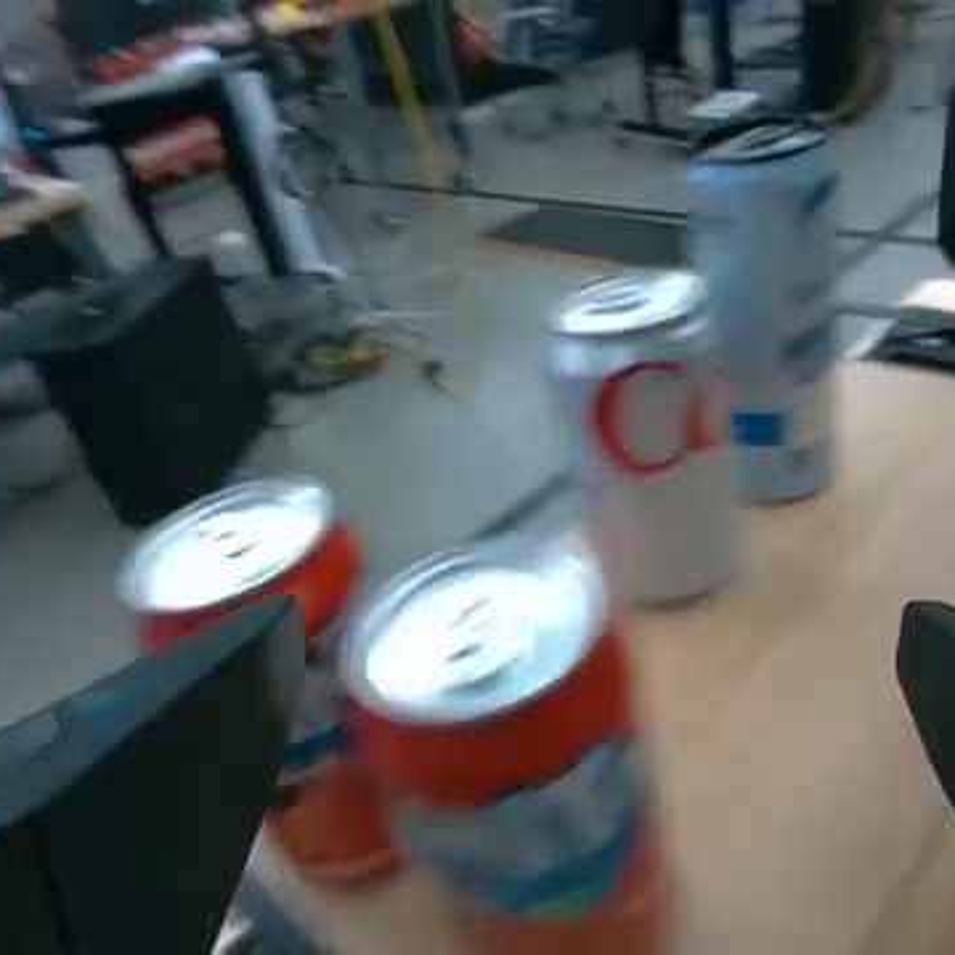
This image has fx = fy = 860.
> Moving the silver Coke can at (637, 375) which way, left or right, would make it less off-centre in the picture? Answer in JSON.
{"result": "left"}
> Sweeping a ruler's edge top-to-bottom across the picture, which object does it meet first, the silver Coke can at (637, 375) or the orange can at (484, 664)? Answer in JSON.
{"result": "the silver Coke can"}
> If the orange can at (484, 664) tows the silver Coke can at (637, 375) behind it, which way is the pair heading in the image, right or left? Answer in JSON.
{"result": "left"}
